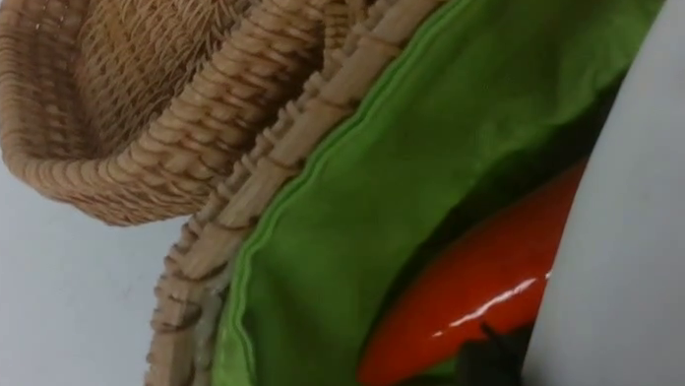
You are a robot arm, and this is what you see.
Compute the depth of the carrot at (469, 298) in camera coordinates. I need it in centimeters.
~21.5 centimeters.
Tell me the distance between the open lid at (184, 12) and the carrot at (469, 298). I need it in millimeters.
~131 millimeters.
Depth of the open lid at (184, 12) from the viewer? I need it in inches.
~10.9 inches.
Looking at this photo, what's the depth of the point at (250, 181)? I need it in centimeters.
~17.6 centimeters.
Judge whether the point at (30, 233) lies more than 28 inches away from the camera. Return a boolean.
False
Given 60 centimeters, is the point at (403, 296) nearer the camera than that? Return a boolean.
True
